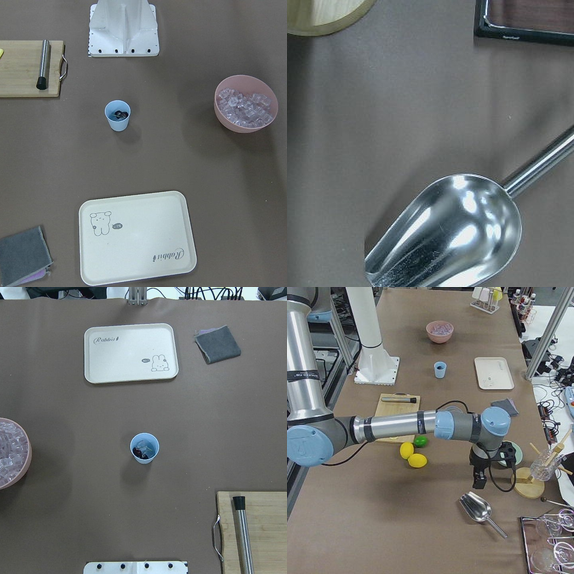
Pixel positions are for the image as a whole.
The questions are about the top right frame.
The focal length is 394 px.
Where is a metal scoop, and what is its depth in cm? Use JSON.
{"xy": [447, 241], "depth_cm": 35.5}
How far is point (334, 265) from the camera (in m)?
0.367
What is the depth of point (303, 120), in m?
0.357
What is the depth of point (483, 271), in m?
0.352
